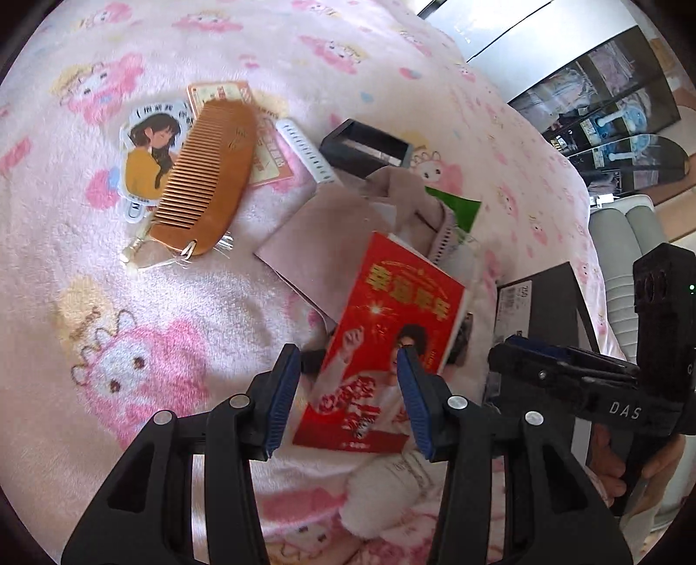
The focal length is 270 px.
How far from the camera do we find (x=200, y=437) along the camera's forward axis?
6.3 centimetres

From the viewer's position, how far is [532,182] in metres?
0.57

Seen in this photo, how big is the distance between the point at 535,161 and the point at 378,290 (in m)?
0.94

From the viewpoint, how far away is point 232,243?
0.14 metres

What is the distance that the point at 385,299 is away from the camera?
0.16 meters

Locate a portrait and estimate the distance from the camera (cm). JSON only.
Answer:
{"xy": [391, 339], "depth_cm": 16.0}

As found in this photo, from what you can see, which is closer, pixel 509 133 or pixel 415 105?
pixel 415 105

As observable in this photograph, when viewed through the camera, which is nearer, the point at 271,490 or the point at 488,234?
the point at 271,490

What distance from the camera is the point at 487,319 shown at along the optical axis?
26.0cm

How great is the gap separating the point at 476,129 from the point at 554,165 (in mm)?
702

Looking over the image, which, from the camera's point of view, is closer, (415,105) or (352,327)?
(352,327)

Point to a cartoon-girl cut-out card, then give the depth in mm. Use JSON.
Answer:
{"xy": [143, 152], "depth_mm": 116}

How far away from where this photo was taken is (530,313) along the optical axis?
25.3 cm

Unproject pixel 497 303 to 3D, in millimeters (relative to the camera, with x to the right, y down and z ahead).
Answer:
(197, 23, 306)

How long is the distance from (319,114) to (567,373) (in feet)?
0.86

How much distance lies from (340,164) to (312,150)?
2.3 centimetres

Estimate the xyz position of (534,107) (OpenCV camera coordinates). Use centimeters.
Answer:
(127.0, -118.9, 114.9)

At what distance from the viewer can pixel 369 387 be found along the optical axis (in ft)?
0.51

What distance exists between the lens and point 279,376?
0.09 m
